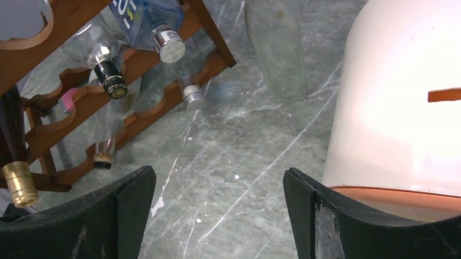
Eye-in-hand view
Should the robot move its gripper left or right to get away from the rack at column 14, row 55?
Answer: right
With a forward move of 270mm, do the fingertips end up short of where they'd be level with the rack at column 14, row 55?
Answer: no
